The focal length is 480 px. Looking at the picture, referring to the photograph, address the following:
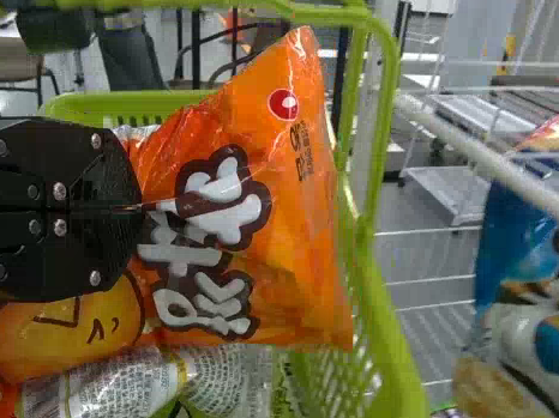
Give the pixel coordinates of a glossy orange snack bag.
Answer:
(295, 210)

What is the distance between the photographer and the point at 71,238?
0.455 ft

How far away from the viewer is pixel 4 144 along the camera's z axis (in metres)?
0.115

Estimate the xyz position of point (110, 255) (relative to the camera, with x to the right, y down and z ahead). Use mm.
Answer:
(-56, 16, 159)

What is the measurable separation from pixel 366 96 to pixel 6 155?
0.374m

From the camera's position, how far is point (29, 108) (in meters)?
3.041

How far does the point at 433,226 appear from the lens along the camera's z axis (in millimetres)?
2139

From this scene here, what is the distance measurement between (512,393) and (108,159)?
400 mm

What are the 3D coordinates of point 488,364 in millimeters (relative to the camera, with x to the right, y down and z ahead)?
(193, 144, 426)

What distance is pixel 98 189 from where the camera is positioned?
153 mm

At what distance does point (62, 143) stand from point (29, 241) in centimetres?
3.0

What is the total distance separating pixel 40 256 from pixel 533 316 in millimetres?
400

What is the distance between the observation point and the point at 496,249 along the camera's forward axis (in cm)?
44.8

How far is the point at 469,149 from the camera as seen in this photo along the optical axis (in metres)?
0.298

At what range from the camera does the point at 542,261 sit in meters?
0.399
